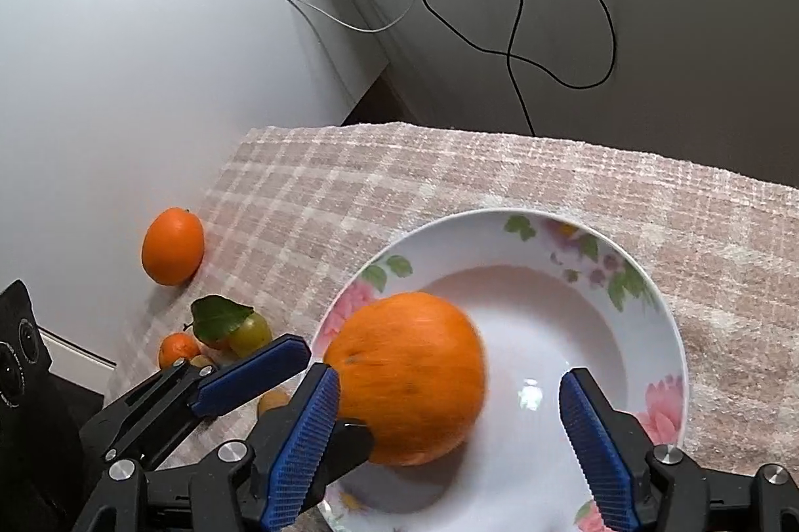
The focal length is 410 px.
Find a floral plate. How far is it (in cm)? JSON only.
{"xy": [653, 306], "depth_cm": 14.6}
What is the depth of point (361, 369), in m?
0.14
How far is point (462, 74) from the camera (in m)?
0.57
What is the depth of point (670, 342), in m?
0.14
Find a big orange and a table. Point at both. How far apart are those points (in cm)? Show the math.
Big orange: at (407, 375), depth ~ 13.9 cm
Table: at (771, 314), depth ~ 14.8 cm
Difference in the image plane ~ 17.2 cm
Depth difference = 14.8 - 13.9 = 0.9 cm
Distance = sqrt(difference in the image plane**2 + depth difference**2) = sqrt(17.2**2 + 0.9**2) = 17.2 cm
